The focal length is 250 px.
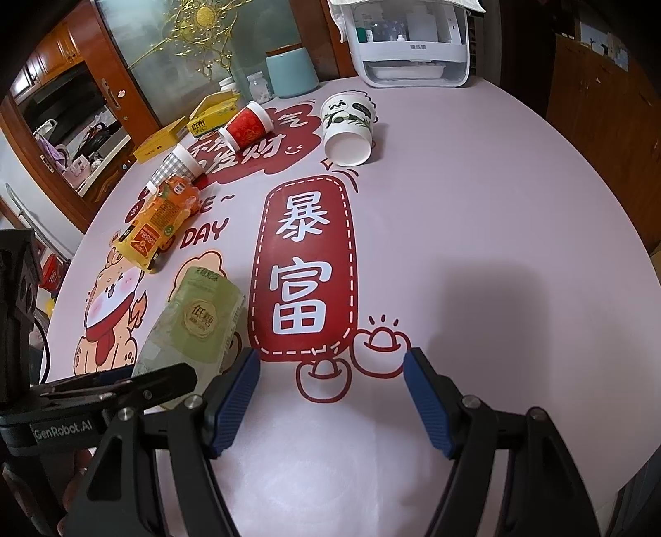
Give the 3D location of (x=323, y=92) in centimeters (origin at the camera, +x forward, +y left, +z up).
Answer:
(45.2, 1.9, 43.6)

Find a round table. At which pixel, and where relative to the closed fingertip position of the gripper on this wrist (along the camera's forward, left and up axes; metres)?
(474,231), offset (0.071, -0.129, 0.085)

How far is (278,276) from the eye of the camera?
0.217m

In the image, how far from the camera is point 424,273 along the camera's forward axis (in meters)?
0.191

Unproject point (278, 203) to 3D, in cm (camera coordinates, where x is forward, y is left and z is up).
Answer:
(26.7, 5.9, 9.0)

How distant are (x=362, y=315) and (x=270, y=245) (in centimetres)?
11.5

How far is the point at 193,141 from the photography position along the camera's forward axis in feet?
1.571

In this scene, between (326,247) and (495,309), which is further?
(326,247)

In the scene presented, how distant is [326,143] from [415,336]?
0.214 meters

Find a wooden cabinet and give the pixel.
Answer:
(53,55)

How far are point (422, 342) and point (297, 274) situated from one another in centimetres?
11.5

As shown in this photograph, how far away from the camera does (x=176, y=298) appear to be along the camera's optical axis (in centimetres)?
15.3

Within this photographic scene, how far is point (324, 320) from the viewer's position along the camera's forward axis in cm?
18.9

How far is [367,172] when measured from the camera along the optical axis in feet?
0.870

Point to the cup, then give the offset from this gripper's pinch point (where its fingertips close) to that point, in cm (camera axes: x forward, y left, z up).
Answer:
[347, 124], offset (10.3, -1.6, 20.9)

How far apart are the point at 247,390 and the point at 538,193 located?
33.7cm

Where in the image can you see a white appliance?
(413, 49)

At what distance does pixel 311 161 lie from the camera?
0.298 m

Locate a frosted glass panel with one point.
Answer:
(170, 53)

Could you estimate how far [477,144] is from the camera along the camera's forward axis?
0.265 metres

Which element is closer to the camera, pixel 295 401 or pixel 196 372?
pixel 196 372

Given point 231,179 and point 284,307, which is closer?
point 284,307
